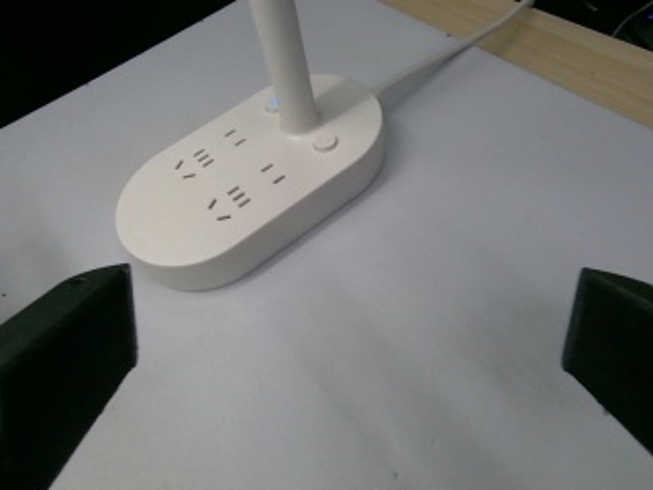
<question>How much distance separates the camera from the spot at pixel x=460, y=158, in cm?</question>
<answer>28.4 centimeters</answer>
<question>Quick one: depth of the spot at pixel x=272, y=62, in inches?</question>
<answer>9.2 inches</answer>
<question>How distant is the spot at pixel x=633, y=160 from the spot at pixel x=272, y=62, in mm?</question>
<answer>213 millimeters</answer>
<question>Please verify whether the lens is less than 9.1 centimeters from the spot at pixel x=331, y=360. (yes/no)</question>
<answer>No</answer>
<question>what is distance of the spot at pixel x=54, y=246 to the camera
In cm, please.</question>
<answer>29.5 centimeters</answer>
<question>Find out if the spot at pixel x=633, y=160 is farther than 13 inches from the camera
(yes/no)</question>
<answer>No</answer>
